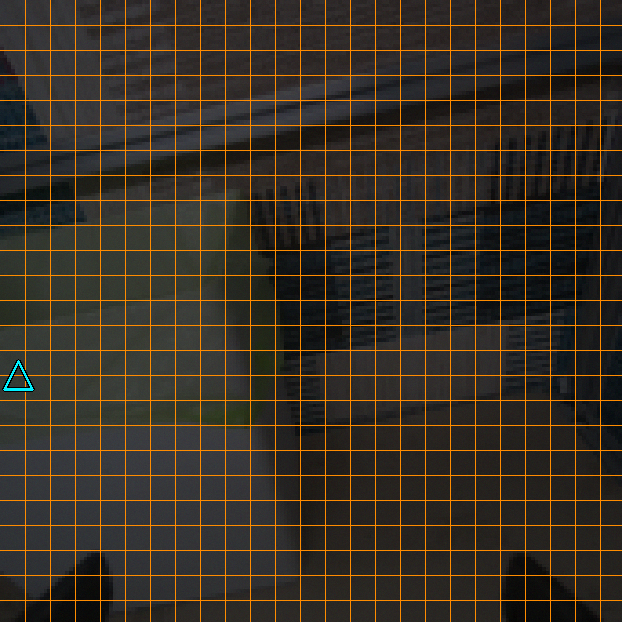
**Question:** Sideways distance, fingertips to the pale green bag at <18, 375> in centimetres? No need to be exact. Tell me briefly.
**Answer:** Roughly 17 centimetres left.

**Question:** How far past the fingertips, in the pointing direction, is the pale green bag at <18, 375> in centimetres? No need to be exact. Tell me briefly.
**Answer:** Estimated 15 centimetres.

